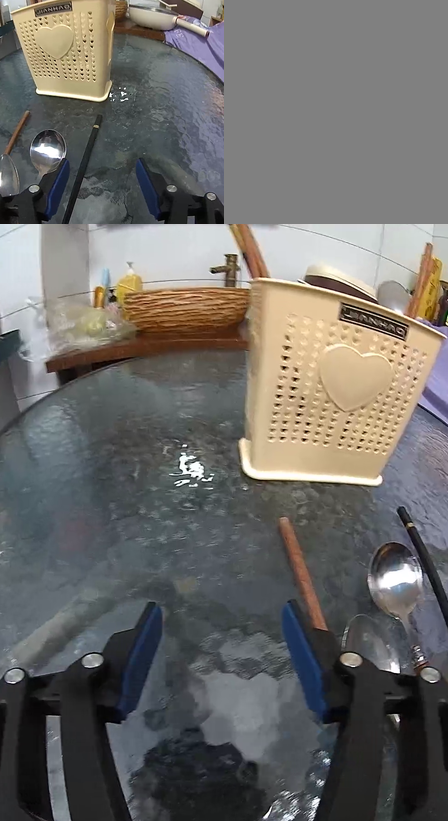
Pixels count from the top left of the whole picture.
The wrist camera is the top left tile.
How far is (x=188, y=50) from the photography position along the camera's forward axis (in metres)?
0.59

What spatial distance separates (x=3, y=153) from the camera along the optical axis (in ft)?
0.49

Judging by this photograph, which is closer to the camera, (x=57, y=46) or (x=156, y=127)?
(x=57, y=46)

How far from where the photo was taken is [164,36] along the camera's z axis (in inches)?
24.96

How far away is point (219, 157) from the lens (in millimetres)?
158

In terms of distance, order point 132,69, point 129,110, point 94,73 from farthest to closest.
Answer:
point 132,69 > point 129,110 > point 94,73

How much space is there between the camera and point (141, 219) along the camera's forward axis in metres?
0.11

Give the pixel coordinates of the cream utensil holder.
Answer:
(69, 52)

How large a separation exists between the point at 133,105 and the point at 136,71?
0.12 meters

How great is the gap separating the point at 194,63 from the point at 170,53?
8.5cm

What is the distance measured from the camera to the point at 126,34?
1.813ft

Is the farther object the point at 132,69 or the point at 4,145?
the point at 132,69

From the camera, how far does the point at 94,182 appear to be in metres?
0.14

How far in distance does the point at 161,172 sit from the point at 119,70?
0.739ft

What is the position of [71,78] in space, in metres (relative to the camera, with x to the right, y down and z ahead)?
(-0.060, -0.050, 0.205)

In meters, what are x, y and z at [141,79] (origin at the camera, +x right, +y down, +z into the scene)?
(0.060, -0.067, 0.282)

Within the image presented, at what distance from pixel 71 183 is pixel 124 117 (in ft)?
0.38

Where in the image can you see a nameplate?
(53, 9)

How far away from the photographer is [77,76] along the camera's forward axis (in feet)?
0.65
